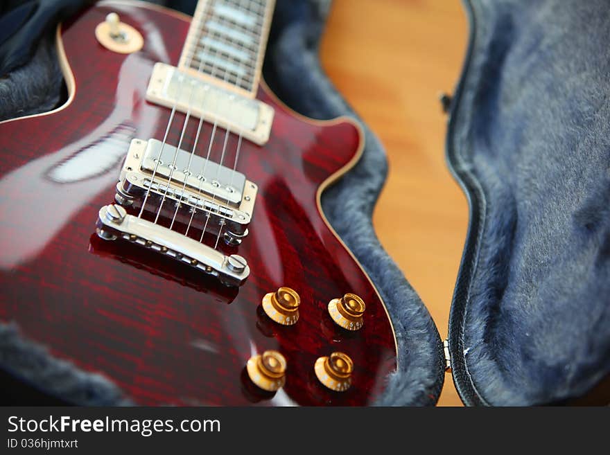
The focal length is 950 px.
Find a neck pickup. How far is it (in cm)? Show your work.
Location: (210, 102)
Opposite edges: (150, 77), (269, 127)
Apparent size = sqrt((269 - 150)^2 + (127 - 77)^2) = 129 px
Physical size ≈ 9.2 cm
Distance = focal length * physical size / apparent size = 950 * 9.2 / 129 = 67.8 cm
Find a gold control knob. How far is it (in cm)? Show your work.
Location: (267, 370)
Opposite edges: (255, 355), (281, 386)
Apparent size = sqrt((281 - 255)^2 + (386 - 355)^2) = 40 px
Physical size ≈ 2.3 cm
Distance = focal length * physical size / apparent size = 950 * 2.3 / 40 = 54.6 cm
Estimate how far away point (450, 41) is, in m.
0.97
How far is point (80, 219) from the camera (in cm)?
55.5
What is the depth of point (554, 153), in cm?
65.6
